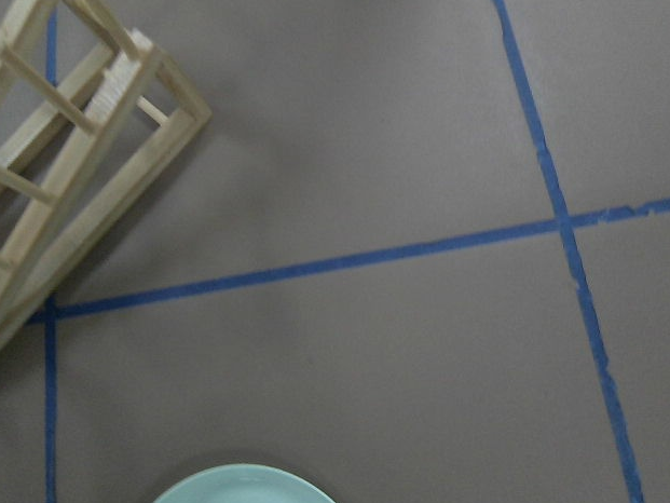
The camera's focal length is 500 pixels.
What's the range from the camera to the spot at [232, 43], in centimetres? 44.2 centimetres
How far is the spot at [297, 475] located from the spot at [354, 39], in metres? 0.347 metres
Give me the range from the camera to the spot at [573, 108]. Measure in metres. 0.388 metres
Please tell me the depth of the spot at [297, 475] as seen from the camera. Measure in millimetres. 346 millimetres
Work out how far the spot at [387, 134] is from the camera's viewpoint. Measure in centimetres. 40.2 centimetres
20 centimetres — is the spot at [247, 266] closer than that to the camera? no
